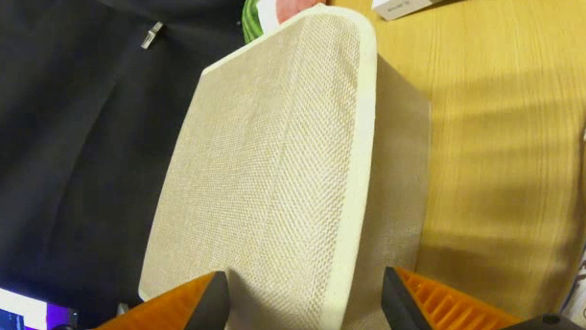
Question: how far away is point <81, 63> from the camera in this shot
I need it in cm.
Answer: about 79.3 centimeters

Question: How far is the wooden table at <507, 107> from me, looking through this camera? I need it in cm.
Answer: about 24.5 centimeters

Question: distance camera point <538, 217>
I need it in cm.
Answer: about 19.6 centimeters

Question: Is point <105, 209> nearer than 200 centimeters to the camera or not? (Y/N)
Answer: Y

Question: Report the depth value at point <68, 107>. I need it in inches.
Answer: about 30.8 inches

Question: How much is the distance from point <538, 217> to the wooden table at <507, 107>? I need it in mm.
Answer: about 122 millimeters

